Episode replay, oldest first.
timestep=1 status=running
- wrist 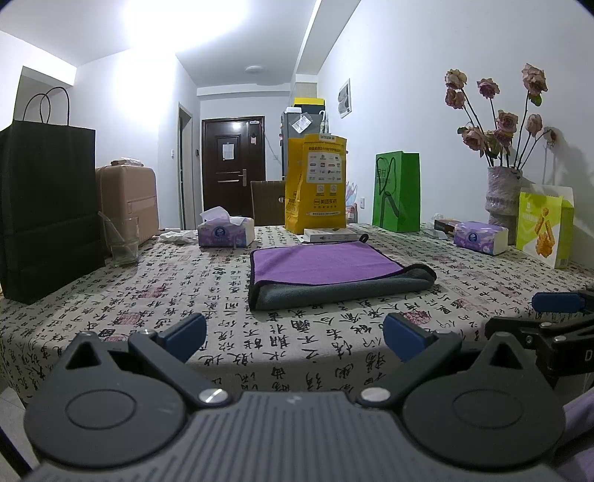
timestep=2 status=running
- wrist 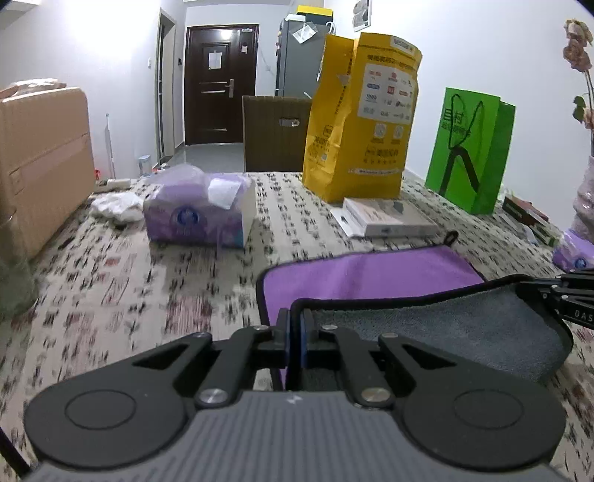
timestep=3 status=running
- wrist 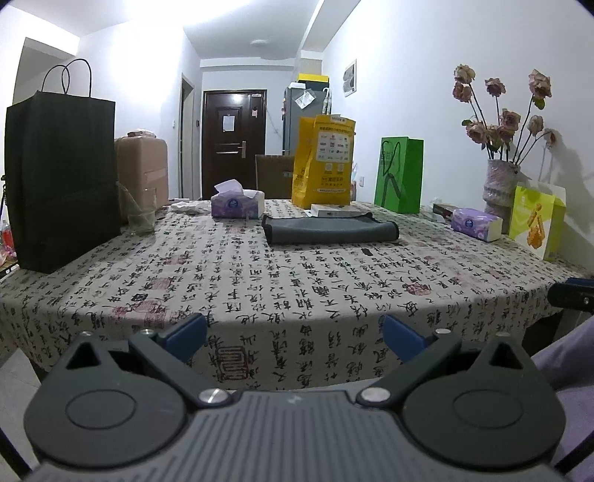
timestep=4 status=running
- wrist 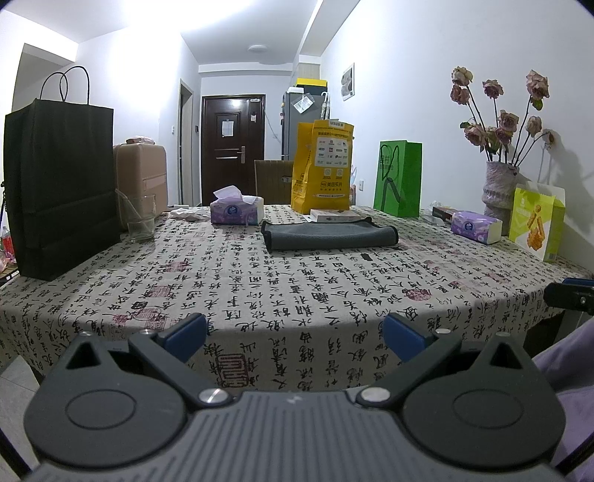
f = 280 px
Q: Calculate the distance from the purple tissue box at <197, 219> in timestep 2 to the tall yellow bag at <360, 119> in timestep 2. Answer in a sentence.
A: The tall yellow bag at <360, 119> in timestep 2 lies at a distance from the purple tissue box at <197, 219> in timestep 2 of about 288 mm.
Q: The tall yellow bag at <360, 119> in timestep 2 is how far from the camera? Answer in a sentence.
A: The camera sees the tall yellow bag at <360, 119> in timestep 2 at a depth of 396 mm.
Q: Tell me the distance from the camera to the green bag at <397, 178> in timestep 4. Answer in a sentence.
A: The camera sees the green bag at <397, 178> in timestep 4 at a depth of 891 mm.
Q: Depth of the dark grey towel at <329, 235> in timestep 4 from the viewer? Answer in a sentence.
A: The distance between the lens and the dark grey towel at <329, 235> in timestep 4 is 555 mm.
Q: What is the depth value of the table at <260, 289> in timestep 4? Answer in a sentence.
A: The table at <260, 289> in timestep 4 sits 383 mm from the camera.
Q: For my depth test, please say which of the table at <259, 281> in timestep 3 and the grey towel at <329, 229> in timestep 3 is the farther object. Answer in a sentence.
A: Measured from the camera, the farther of the table at <259, 281> in timestep 3 and the grey towel at <329, 229> in timestep 3 is the grey towel.
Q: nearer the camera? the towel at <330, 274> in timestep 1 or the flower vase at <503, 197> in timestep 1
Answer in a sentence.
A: The nearer to the camera, of the towel at <330, 274> in timestep 1 and the flower vase at <503, 197> in timestep 1, is the towel.
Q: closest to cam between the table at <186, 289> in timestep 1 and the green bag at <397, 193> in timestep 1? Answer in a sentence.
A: Of the table at <186, 289> in timestep 1 and the green bag at <397, 193> in timestep 1, the shallower in depth is the table.
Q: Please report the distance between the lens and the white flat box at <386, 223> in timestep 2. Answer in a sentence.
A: The camera is separated from the white flat box at <386, 223> in timestep 2 by 377 mm.
